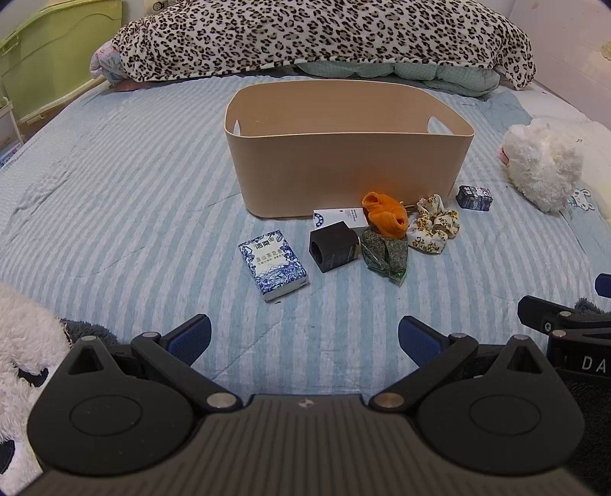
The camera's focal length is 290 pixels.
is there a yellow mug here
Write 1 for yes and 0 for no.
0

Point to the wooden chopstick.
I don't see any wooden chopstick in this image.

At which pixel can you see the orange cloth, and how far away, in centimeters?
(384, 214), 28.9 cm

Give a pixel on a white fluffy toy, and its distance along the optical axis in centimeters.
(542, 164), 33.3 cm

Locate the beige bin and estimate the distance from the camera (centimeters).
(344, 168), 28.7 cm

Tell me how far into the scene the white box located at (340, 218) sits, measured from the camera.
32.2 cm

